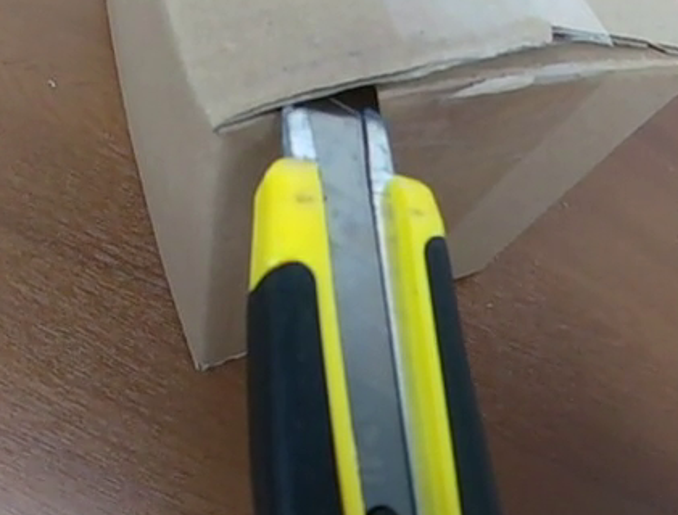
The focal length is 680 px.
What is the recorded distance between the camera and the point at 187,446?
0.241 m

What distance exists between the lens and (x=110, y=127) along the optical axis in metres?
0.285

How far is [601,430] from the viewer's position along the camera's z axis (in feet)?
0.913

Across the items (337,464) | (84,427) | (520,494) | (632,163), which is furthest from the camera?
(632,163)

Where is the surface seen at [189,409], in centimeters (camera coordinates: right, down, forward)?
(-5.7, 5.5, 24.6)

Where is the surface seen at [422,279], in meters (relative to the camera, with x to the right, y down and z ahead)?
(0.010, 0.003, 0.086)

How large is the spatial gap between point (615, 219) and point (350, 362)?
283 mm

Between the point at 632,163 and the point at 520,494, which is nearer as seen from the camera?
the point at 520,494

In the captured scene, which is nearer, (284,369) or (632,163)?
(284,369)

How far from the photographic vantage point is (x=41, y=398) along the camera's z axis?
236 mm

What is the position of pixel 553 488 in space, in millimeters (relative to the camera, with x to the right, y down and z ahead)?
(89, 95, 263)

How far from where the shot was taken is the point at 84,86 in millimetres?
291

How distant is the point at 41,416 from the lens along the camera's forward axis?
0.233 m

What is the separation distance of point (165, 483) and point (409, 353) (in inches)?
7.18

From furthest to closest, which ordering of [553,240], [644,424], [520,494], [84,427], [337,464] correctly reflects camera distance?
1. [553,240]
2. [644,424]
3. [520,494]
4. [84,427]
5. [337,464]

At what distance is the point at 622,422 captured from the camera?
0.926 feet

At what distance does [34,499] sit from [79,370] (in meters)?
0.052

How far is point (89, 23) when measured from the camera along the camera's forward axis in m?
0.305

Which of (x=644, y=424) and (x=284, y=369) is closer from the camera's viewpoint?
(x=284, y=369)

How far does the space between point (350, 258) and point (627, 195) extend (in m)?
0.291

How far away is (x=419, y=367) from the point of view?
0.081m

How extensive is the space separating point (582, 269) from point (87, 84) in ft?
0.814
